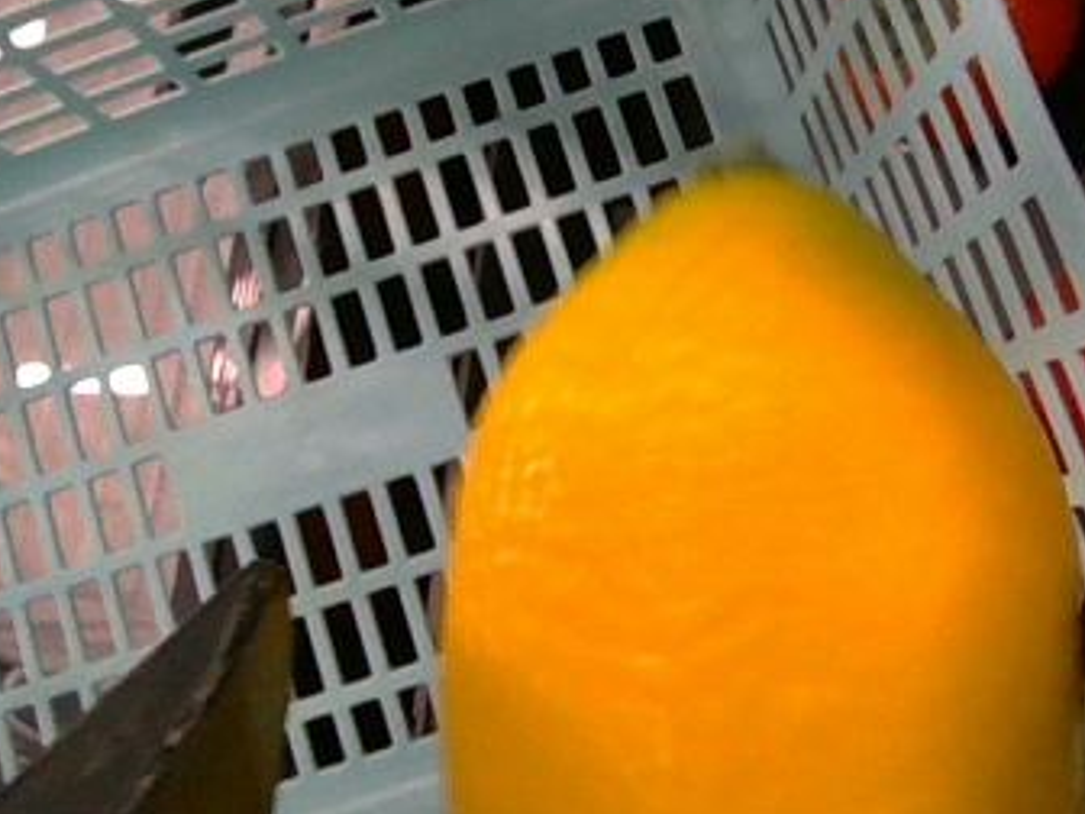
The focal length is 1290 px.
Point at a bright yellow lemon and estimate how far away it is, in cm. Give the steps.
Position in the image: (763, 634)
Opposite edges: (444, 621), (1076, 621)
Span in the image = 1076 − 444 = 632 px
Physical span ≈ 4.8 cm
Distance from the camera = focal length × physical span / span in the image = 1290 × 4.8 / 632 = 9.8 cm
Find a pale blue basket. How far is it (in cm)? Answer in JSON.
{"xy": [20, 20], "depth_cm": 31.4}
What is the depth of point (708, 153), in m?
0.38
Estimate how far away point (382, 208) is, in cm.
38.0
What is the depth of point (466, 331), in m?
0.37
